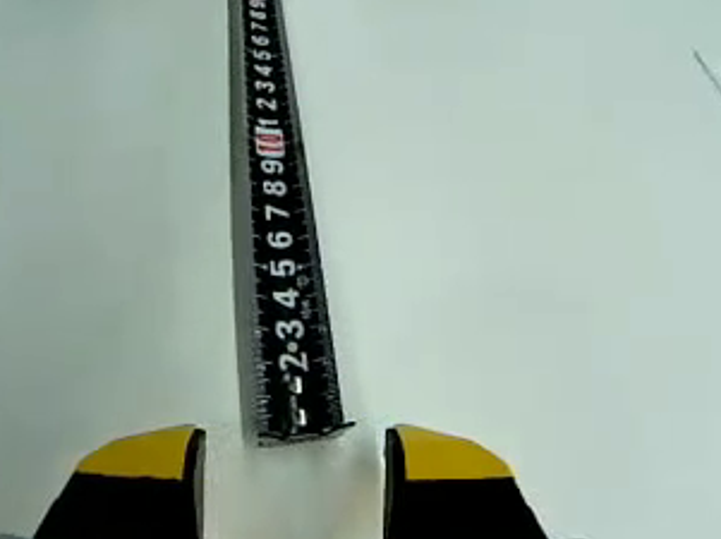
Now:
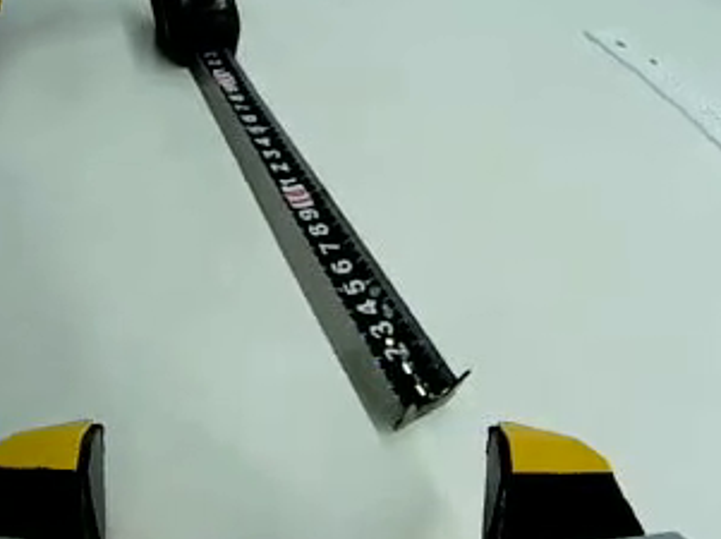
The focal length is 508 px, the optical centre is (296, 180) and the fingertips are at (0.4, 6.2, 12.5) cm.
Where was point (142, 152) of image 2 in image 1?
[144, 54]
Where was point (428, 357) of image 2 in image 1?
[326, 383]
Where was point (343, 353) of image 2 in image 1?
[243, 339]
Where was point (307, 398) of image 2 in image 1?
[185, 376]
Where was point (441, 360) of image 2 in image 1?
[337, 393]
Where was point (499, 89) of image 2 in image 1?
[570, 85]
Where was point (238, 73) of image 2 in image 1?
out of view
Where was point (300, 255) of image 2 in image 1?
[242, 212]
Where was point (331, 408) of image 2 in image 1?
[210, 398]
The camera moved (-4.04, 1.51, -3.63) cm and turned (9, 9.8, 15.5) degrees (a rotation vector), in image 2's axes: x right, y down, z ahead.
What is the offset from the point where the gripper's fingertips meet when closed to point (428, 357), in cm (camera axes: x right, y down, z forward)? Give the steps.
Match in image 1: (326, 383)
Lens distortion: noticeable, but triangulation still works here
With the camera's turn undone = (326, 383) rotated by (-9, -9.8, -15.5) degrees = (307, 475)
Shift in x = 307 − 428 = -121 px
Pixels from centre = 307 − 296 = 11 px
Depth = (focal length × move right − pixels from centre × move ahead) ÷ shift = (508 × (-4.04) − 11 × (-3.63)) ÷ (-121) = (-2052.32 − (-39.93)) ÷ (-121) = -2012.39 ÷ (-121) = 16.6 cm
Right of the camera ≈ 4.6 cm
Down from the camera ≈ 6.2 cm
From the fingertips = (right, down, depth) − fingertips = (4.6, 6.2, 16.6) − (0.4, 6.2, 12.5) = (4.2, 0.0, 4.1) cm
Is that point where the fingertips would close? no
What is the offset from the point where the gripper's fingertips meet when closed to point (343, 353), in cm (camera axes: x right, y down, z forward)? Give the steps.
Match in image 1: (243, 339)
Lens distortion: small
With the camera's turn undone = (243, 339) rotated by (-9, -9.8, -15.5) degrees = (208, 459)
Shift in x = 208 − 343 = -135 px
Pixels from centre = 208 − 296 = -88 px
Depth = (focal length × move right − pixels from centre × move ahead) ÷ shift = (508 × (-4.04) − (-88) × (-3.63)) ÷ (-135) = (-2052.32 − 319.44) ÷ (-135) = -2371.76 ÷ (-135) = 17.6 cm
Right of the camera ≈ 1.7 cm
Down from the camera ≈ 6.3 cm
From the fingertips = (right, down, depth) − fingertips = (1.7, 6.3, 17.6) − (0.4, 6.2, 12.5) = (1.3, 0.1, 5.1) cm
Is that point where the fingertips would close? no
